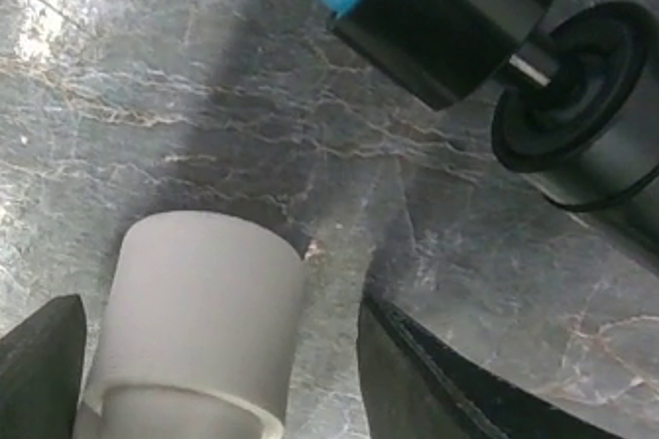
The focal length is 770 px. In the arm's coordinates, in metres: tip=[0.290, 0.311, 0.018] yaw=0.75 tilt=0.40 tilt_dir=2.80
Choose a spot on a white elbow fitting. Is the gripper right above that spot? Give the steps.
White elbow fitting: at (183, 400)
Spot straight below the gripper: (220, 314)
Error right in the image ≈ 0.000 m
Error up in the image ≈ 0.004 m
Image right, in the arm's axes = (cos(yaw), sin(yaw)) = (cos(0.75), sin(0.75)) = (0.732, 0.682)
Image up, in the arm's axes = (-sin(yaw), cos(yaw)) = (-0.682, 0.732)
Move = error right * image right + error up * image up = 0.000 * (0.732, 0.682) + 0.004 * (-0.682, 0.732) = (-0.003, 0.003) m
Target = tip + move = (0.290, 0.311) + (-0.003, 0.003) = (0.287, 0.314) m
Length of the move = sqrt((-0.003)^2 + 0.003^2) = 0.004 m
Lined up (within 0.02 m)? 0.004 < 0.02, so yes
